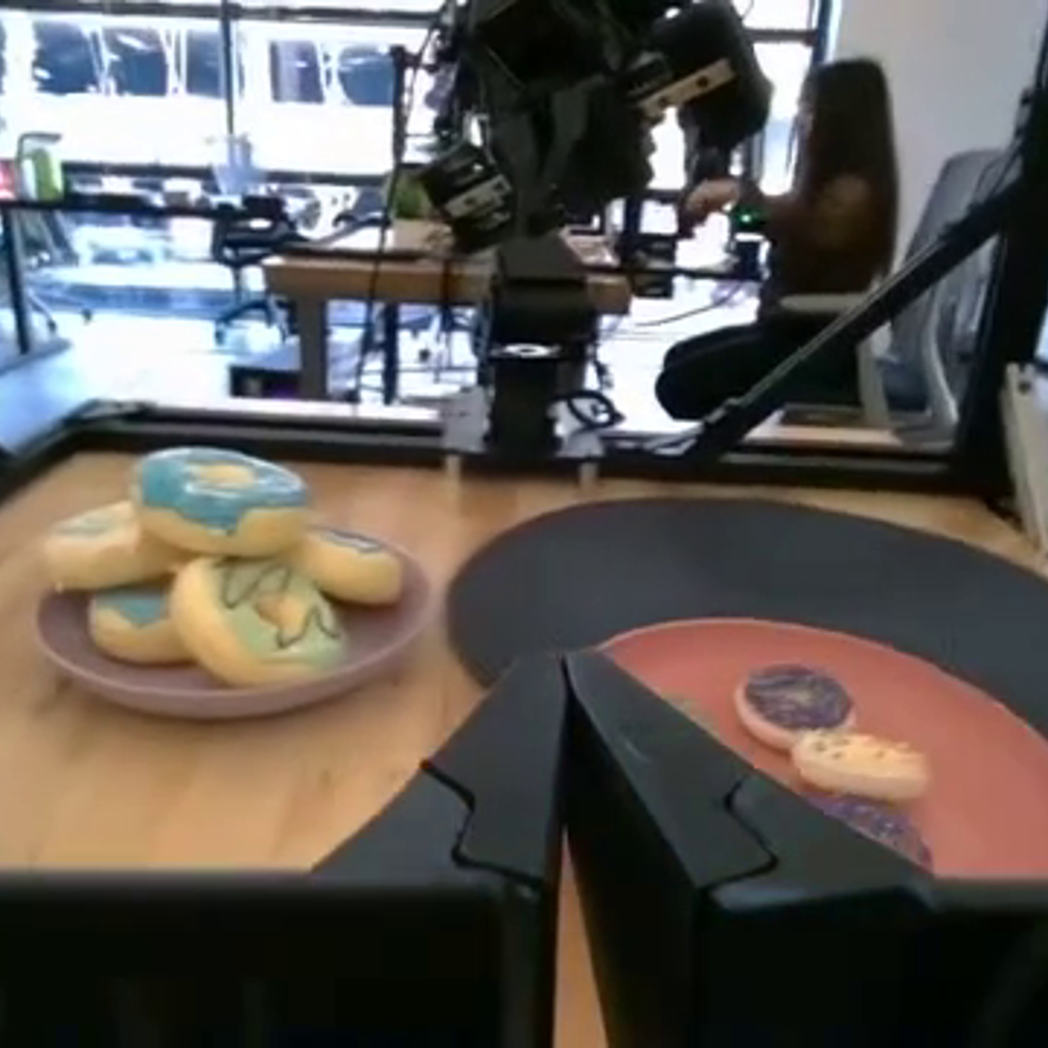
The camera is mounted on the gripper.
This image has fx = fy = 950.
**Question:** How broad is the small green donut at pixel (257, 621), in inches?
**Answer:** 2.9 in

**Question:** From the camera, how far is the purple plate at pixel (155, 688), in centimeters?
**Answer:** 39.5 cm

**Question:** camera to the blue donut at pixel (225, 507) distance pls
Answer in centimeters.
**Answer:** 41.7 cm

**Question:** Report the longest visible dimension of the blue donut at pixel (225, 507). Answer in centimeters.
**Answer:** 8.0 cm

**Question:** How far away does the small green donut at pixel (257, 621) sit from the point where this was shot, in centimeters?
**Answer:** 40.4 cm

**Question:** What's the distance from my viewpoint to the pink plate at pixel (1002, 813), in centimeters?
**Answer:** 35.3 cm

